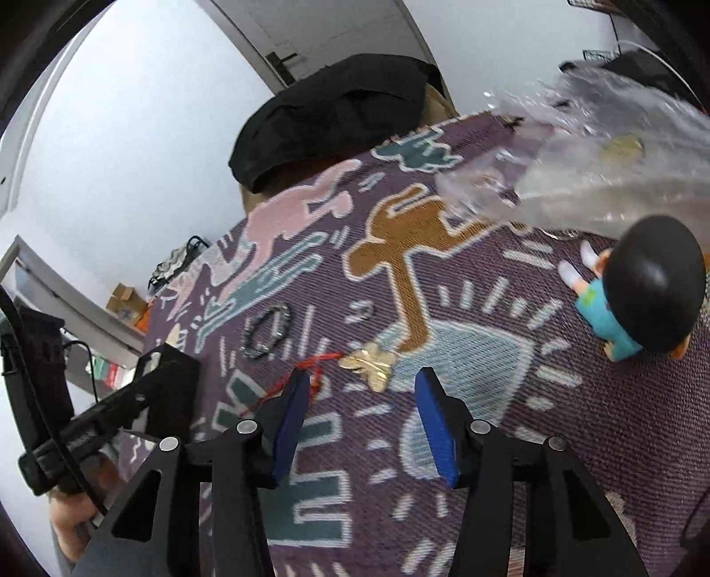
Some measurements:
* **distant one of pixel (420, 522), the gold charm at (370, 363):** gold charm at (370, 363)
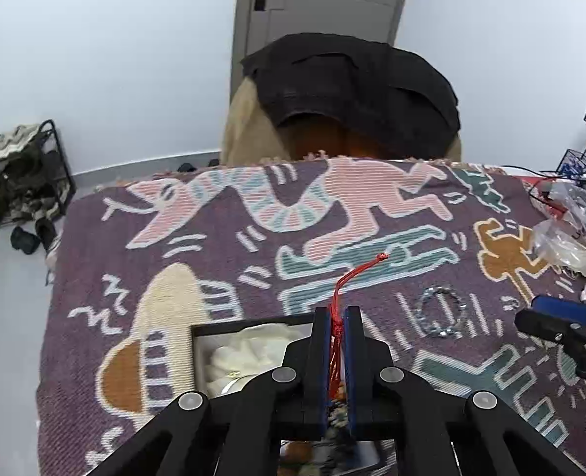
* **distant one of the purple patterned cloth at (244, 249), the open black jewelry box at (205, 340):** purple patterned cloth
